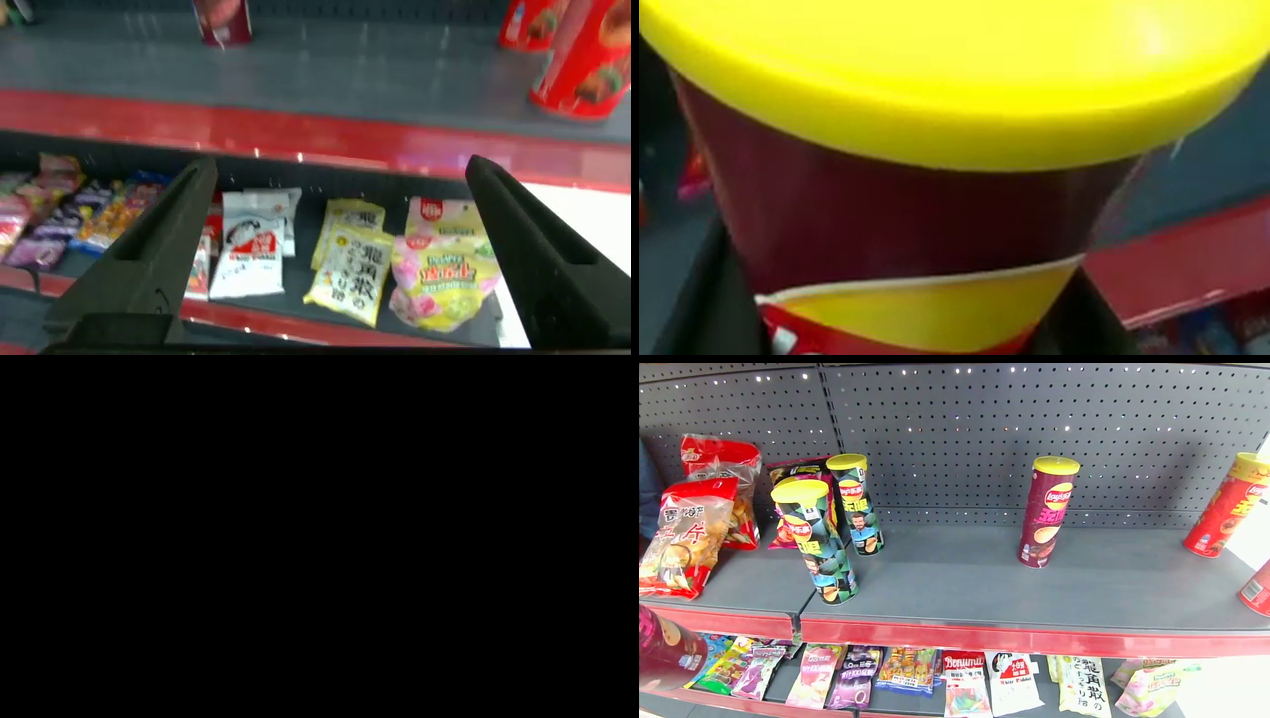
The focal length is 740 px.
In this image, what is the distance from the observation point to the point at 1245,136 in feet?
1.22

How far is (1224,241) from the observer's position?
1.075 feet

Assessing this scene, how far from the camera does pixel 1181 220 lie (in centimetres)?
33.2

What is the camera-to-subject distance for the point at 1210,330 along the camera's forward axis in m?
0.74

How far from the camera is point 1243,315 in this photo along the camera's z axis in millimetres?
779

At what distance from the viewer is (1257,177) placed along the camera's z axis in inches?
13.49

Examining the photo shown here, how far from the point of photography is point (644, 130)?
0.55 metres

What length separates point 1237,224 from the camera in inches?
12.86
